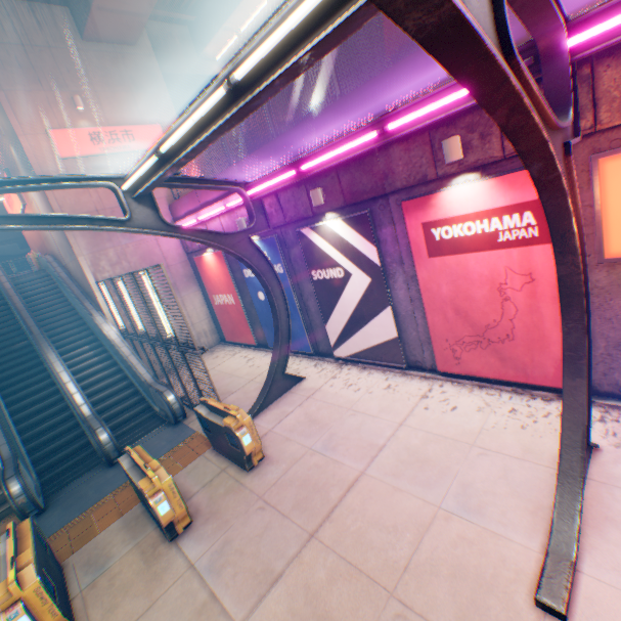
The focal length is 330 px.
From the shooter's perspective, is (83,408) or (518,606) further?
(83,408)

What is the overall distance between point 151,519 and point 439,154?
31.1 ft

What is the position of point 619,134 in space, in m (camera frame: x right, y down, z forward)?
(4.47, -2.55, 4.78)

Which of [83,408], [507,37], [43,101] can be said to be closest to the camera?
[507,37]

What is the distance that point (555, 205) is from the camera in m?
4.12

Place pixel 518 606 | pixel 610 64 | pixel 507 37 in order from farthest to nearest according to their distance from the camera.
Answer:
pixel 610 64 → pixel 518 606 → pixel 507 37

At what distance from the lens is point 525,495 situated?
16.9 ft

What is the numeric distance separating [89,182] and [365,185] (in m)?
5.97

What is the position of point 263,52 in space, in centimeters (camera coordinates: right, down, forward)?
(-47, -257, 319)

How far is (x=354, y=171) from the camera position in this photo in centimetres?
781

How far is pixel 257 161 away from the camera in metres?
9.93

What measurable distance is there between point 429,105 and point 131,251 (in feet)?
42.7

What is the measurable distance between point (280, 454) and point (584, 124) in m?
8.23

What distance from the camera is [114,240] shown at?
13519 mm

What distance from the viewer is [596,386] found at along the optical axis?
6335 millimetres

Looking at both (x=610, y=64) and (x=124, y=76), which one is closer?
(x=610, y=64)

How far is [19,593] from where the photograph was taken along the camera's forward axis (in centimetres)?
464

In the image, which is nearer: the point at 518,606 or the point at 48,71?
the point at 518,606

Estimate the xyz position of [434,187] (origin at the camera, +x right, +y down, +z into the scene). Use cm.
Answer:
(256, -255, 678)

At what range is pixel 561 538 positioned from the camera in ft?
14.2

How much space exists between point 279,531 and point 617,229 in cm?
728

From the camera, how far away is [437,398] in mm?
7889

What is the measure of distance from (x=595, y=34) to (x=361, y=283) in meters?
6.02
